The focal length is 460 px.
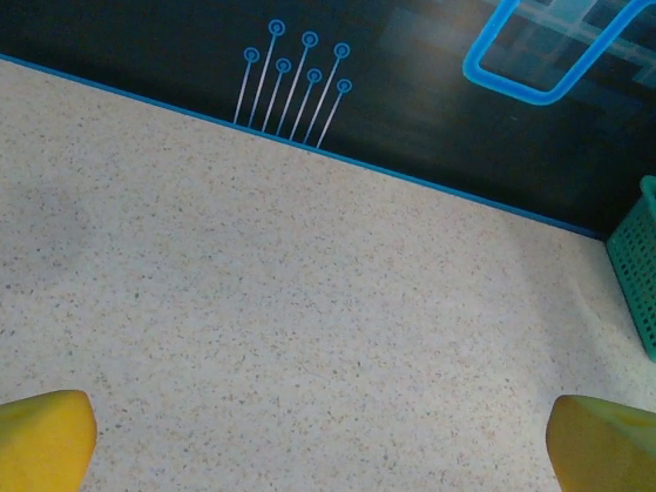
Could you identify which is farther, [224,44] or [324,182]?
[324,182]

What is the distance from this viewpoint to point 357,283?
48.4 centimetres

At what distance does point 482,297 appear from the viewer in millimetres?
538

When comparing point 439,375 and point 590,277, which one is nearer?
point 439,375

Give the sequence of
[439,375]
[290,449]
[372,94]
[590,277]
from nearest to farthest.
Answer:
[290,449], [439,375], [372,94], [590,277]

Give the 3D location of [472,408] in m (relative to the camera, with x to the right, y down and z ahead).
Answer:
(0.141, 0.158, 0.448)

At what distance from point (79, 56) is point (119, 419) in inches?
16.13

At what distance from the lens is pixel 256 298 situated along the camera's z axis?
43.1 centimetres

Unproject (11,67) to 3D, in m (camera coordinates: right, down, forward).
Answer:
(-0.346, -0.195, 0.483)

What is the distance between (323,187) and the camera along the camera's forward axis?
548 mm

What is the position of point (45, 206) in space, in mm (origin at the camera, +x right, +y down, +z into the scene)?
(-260, -37, 408)

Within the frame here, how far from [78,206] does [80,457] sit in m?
0.388

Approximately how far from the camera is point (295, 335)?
42.4 centimetres

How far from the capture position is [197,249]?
43.9cm

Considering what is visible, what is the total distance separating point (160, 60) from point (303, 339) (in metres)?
0.352

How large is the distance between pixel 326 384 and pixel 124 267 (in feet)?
0.686

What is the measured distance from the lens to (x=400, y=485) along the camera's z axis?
1.246 ft

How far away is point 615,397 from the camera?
1.711ft

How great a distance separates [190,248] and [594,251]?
1.861 feet

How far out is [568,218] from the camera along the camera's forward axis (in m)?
0.703

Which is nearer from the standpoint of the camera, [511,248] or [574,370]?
[574,370]

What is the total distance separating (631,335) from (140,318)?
59.0 cm

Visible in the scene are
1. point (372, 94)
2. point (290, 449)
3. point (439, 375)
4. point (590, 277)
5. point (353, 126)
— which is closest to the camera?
point (290, 449)
